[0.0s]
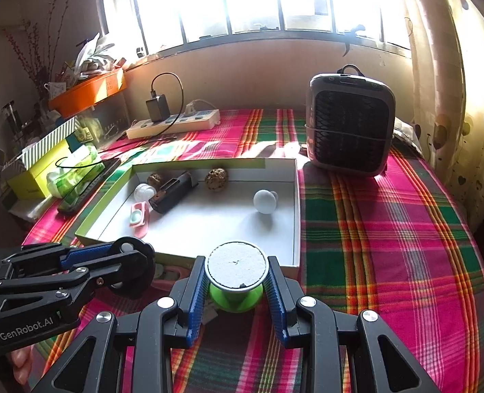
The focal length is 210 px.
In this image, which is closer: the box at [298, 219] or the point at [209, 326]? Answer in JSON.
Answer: {"result": "point at [209, 326]"}
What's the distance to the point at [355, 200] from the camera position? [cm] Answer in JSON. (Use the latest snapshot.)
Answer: {"result_cm": 22.9}
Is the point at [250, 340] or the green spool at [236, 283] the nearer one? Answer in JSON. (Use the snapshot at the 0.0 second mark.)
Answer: {"result": "green spool at [236, 283]"}
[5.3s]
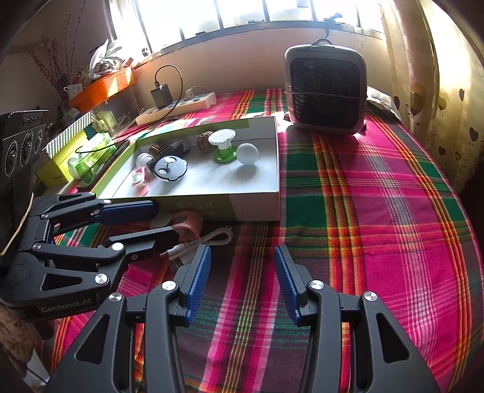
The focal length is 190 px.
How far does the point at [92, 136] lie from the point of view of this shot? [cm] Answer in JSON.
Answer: {"result_cm": 50.2}
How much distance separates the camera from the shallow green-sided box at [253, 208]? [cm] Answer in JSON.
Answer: {"result_cm": 14.9}
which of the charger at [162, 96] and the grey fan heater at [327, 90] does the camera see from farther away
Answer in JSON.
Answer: {"result": "charger"}
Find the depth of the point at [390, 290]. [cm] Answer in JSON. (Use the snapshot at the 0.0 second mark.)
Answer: {"result_cm": 13.8}
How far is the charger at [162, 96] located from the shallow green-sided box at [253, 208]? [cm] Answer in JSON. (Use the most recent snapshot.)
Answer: {"result_cm": 47.2}
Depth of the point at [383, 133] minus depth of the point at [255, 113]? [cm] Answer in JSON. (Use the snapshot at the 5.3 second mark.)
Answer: {"result_cm": -10.6}
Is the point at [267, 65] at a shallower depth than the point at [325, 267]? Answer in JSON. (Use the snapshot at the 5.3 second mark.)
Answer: {"result": false}
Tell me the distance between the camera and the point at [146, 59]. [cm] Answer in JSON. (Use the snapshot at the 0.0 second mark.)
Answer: {"result_cm": 52.0}
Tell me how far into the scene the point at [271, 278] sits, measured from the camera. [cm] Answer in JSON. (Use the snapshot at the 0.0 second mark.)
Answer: {"result_cm": 9.6}
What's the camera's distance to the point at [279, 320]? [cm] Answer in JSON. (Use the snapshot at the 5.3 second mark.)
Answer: {"result_cm": 10.5}
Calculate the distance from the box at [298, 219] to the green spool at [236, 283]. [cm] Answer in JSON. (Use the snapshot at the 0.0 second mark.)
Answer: {"result_cm": 10.5}
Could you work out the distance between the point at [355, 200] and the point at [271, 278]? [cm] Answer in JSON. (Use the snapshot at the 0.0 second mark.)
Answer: {"result_cm": 18.4}
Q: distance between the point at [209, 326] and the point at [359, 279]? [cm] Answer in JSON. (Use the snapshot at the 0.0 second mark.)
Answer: {"result_cm": 13.4}
